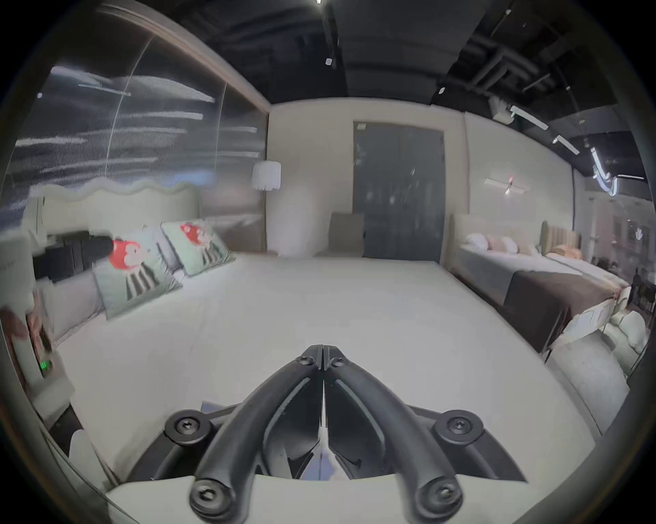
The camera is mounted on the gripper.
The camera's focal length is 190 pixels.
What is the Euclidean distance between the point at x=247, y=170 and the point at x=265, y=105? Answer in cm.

Approx. 124.1 centimetres.

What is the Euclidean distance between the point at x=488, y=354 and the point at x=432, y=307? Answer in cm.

Approx. 30.6 centimetres.

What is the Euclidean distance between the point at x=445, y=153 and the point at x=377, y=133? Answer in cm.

Approx. 112.5 centimetres.

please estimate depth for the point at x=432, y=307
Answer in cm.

Approx. 66.7 centimetres.

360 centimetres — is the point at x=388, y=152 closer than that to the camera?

Yes.

